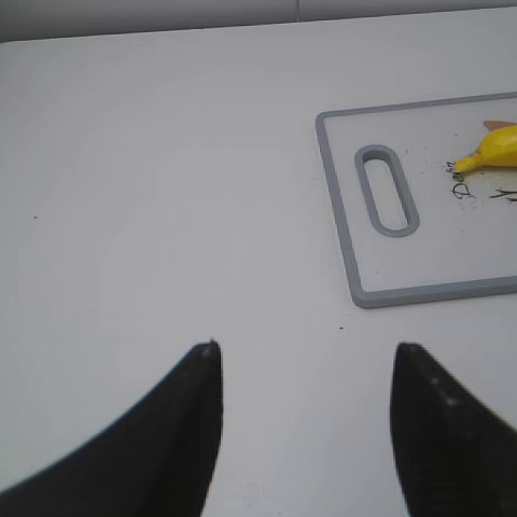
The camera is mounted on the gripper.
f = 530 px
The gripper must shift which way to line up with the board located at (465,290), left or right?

right

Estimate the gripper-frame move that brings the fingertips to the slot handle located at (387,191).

7.4 centimeters right, 4.6 centimeters down, 34.5 centimeters forward

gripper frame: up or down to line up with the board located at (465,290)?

down

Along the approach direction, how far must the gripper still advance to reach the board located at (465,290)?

~25.3 centimeters

